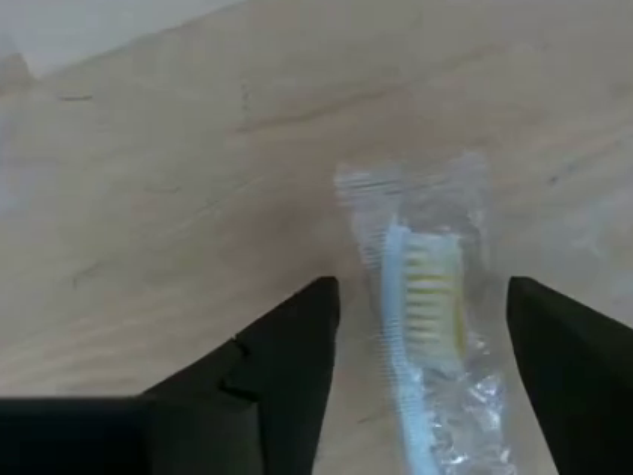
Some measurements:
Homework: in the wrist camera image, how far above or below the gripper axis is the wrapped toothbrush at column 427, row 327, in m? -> Estimate: 0.007 metres down.
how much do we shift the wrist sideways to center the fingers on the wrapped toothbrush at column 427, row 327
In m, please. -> Approximately 0.002 metres to the right.
